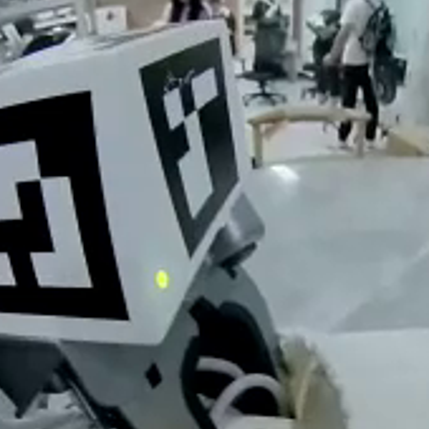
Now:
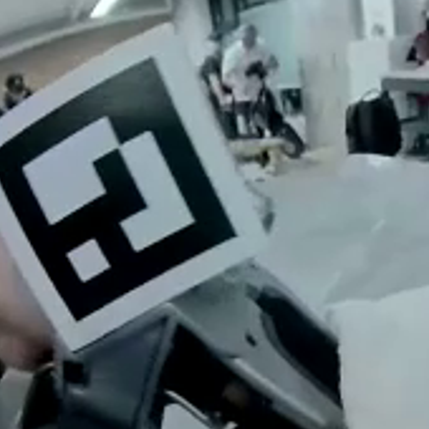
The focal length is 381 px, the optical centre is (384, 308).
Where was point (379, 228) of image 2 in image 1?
[426, 252]
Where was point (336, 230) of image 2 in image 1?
[383, 241]
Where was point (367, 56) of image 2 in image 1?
out of view
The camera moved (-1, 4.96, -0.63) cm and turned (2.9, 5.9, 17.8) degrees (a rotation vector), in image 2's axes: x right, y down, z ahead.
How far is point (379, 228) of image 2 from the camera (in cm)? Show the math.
Match in image 1: (426, 252)
Lens distortion: small
Without the rotation = (426, 252) rotated by (-2.9, -5.9, -17.8) degrees = (371, 267)
Parallax in y = 267 − 228 = 39 px
Pixels from centre = 267 − 308 = -41 px
Depth = (focal length × move down − pixels from centre × move ahead) ÷ parallax = (381 × 4.96 − (-41) × (-0.63)) ÷ 39 = (1889.76 − 25.83) ÷ 39 = 1863.93 ÷ 39 = 47.8 cm
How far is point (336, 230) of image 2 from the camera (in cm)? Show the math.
Match in image 1: (383, 241)
Lens distortion: small
Without the rotation = (383, 241) rotated by (-2.9, -5.9, -17.8) degrees = (327, 270)
Parallax in y = 270 − 230 = 40 px
Pixels from centre = 270 − 308 = -38 px
Depth = (focal length × move down − pixels from centre × move ahead) ÷ parallax = (381 × 4.96 − (-38) × (-0.63)) ÷ 40 = (1889.76 − 23.94) ÷ 40 = 1865.82 ÷ 40 = 46.6 cm
